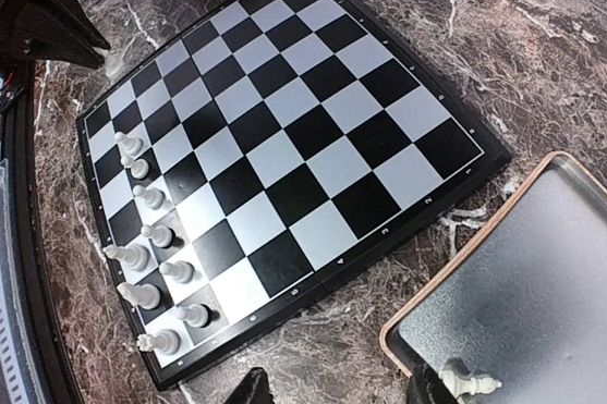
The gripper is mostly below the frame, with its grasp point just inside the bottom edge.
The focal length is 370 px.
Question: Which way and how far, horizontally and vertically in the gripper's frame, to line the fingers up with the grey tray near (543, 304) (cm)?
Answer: right by 12.5 / down by 5.9

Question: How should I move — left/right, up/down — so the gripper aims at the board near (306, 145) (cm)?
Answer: left by 2.2 / up by 1.1

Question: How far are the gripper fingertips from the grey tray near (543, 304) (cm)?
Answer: 16.5

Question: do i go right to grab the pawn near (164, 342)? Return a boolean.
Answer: false

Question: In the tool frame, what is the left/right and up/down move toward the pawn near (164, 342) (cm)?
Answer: left by 11.4 / down by 9.0

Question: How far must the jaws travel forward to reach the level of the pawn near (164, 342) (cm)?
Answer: 8.8

